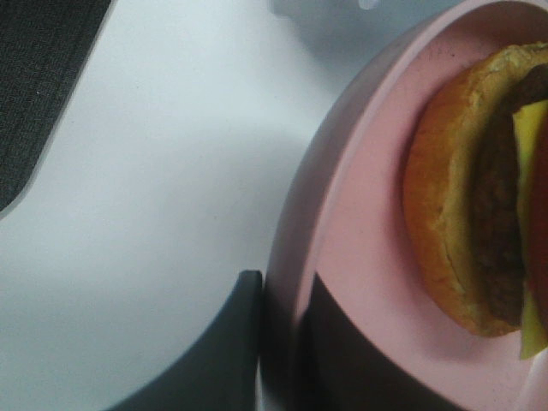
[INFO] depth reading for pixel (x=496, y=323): 0.143 m.
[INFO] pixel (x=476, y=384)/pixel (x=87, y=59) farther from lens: Pixel (x=87, y=59).
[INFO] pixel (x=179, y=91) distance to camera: 0.259 m.
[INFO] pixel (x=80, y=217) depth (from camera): 0.236 m.
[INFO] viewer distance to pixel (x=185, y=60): 0.259 m.
